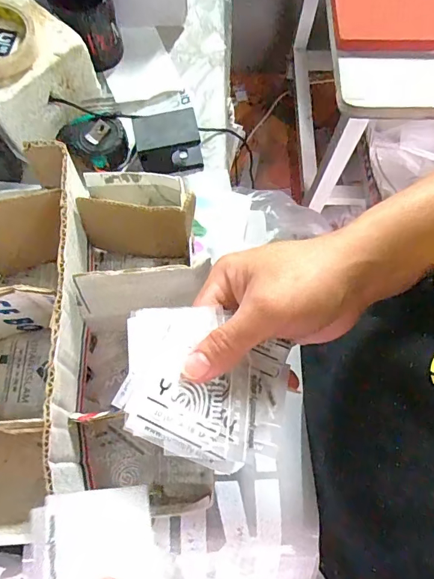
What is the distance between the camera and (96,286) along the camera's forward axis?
1.087ft

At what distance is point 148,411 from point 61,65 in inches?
17.99

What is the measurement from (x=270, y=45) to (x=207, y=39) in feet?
2.618

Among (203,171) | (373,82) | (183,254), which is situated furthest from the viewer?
(203,171)

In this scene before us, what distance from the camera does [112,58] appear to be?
0.595 m

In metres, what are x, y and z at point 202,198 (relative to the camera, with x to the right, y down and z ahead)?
(-0.019, -0.119, 0.557)

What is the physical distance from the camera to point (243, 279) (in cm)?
24.7

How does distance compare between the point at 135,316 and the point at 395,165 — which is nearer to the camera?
the point at 135,316

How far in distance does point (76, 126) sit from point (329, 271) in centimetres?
44.7

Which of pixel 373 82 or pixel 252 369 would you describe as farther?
pixel 373 82

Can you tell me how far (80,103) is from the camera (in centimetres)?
56.3

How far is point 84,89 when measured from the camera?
0.554 meters

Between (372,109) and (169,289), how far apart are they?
1.095 feet

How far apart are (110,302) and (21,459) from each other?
0.169 meters

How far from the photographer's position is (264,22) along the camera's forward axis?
4.165 ft

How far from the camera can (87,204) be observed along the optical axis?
0.362 metres

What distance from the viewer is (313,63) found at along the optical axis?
1352 millimetres

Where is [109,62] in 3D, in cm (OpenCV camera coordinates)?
(-15.1, -31.9, 59.9)

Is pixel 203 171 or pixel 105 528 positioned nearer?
pixel 105 528

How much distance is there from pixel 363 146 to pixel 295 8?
47.2 cm

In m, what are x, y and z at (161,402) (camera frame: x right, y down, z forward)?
(-0.030, 0.062, 0.231)

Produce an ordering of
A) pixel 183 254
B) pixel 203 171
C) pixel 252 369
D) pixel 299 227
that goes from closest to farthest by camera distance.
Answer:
pixel 252 369, pixel 183 254, pixel 203 171, pixel 299 227

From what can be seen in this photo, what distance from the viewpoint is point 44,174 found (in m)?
0.386
